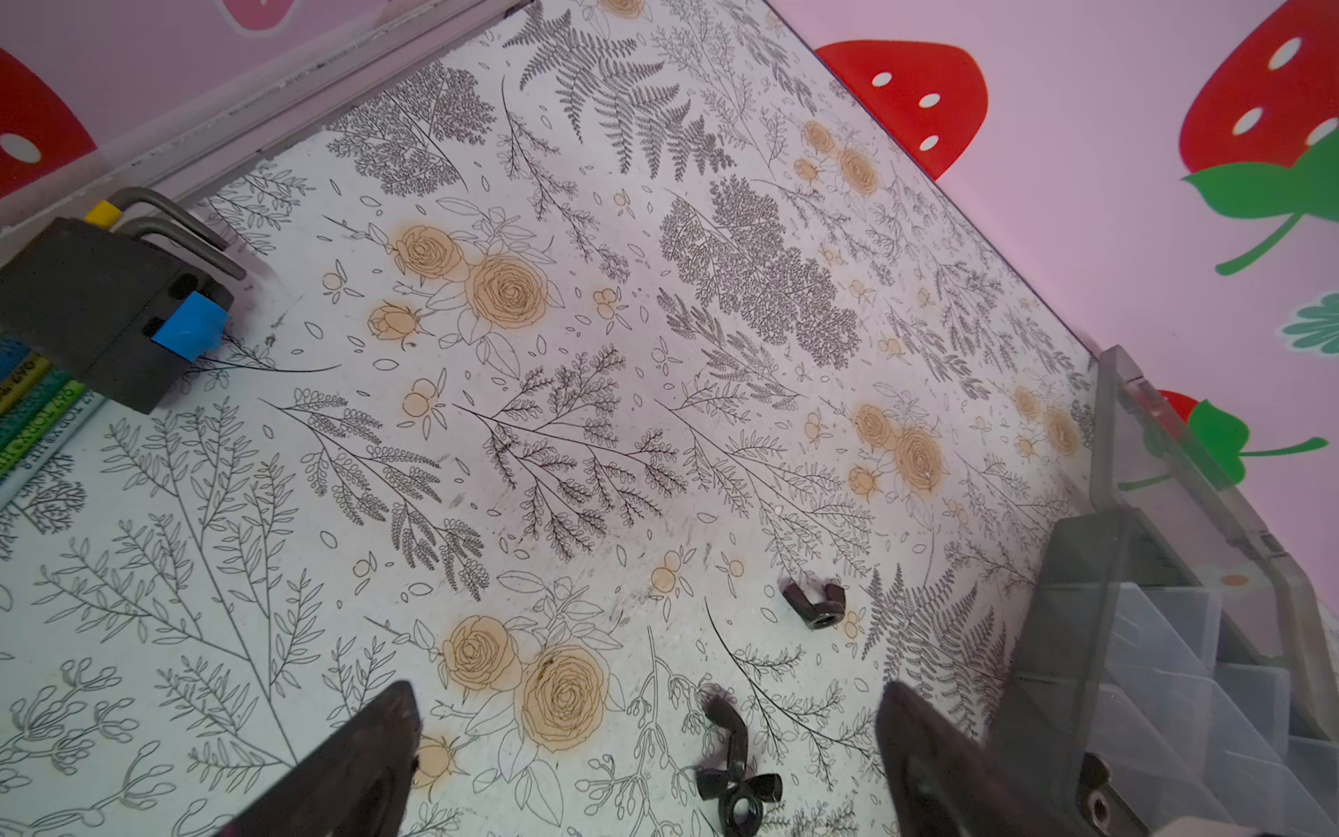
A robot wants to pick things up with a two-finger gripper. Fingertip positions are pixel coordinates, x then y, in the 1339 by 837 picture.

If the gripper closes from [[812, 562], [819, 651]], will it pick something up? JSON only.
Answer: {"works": true}

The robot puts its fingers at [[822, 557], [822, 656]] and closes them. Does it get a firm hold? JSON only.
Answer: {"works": true}

